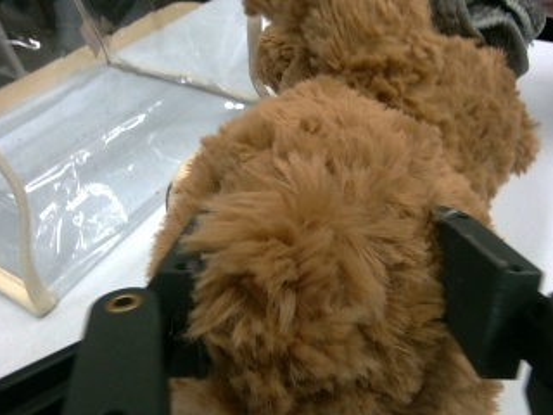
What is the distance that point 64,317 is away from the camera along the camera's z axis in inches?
8.40

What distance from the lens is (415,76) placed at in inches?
4.78

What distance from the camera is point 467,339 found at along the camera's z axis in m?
0.074

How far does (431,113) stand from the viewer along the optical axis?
0.393 ft

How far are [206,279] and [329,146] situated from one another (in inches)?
1.58

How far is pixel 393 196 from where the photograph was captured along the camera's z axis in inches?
3.29

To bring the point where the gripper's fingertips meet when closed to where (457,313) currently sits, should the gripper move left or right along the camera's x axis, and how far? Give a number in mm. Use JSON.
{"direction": "right", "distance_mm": 23}

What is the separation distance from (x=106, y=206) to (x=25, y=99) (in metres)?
0.192

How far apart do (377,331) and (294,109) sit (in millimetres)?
55

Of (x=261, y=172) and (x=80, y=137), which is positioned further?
(x=80, y=137)

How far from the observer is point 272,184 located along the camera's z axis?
0.078 metres

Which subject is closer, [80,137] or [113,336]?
[113,336]

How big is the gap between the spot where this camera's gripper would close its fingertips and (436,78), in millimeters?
66

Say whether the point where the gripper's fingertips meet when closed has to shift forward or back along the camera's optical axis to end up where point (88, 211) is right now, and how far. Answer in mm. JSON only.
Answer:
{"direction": "forward", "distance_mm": 155}

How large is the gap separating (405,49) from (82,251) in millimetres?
221

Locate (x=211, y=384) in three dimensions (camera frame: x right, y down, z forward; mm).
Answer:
(-12, 34, 73)

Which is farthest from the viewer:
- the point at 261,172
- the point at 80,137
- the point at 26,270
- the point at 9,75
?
the point at 9,75

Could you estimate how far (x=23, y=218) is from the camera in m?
0.191

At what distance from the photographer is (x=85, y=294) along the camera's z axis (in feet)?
0.730

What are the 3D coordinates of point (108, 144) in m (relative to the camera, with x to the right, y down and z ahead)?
(-0.140, -0.053, 0.320)

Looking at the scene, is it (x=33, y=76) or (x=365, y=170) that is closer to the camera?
(x=365, y=170)

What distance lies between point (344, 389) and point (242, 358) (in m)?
0.022

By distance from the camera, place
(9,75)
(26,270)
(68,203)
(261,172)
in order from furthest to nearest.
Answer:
(9,75), (68,203), (26,270), (261,172)

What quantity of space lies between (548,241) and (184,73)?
35.1 cm

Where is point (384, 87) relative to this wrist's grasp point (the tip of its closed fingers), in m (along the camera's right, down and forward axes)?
(0.020, -0.047, 0.007)

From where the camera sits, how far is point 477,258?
7.1 cm

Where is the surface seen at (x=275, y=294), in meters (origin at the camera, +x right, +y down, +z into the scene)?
(0.000, 0.016, 0.069)
